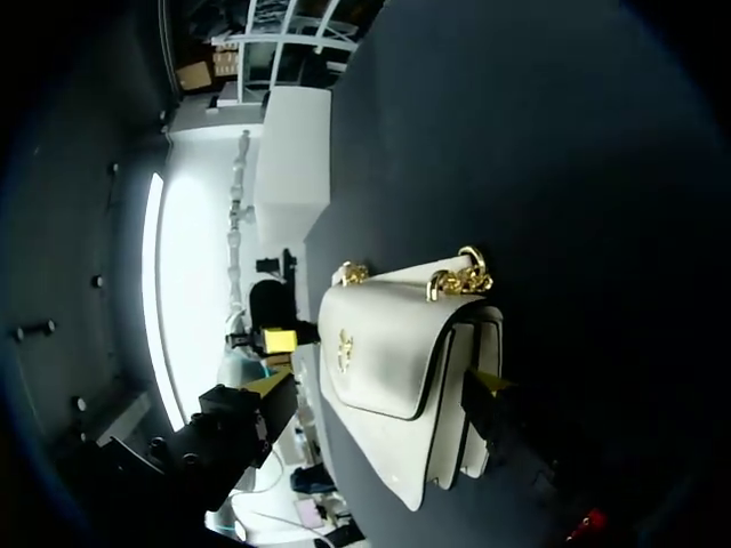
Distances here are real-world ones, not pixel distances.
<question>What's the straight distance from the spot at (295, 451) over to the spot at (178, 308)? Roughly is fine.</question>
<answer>2.4 m.</answer>
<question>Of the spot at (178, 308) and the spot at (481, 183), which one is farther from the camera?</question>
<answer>The spot at (178, 308).</answer>
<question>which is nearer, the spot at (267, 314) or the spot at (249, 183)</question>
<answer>The spot at (267, 314).</answer>
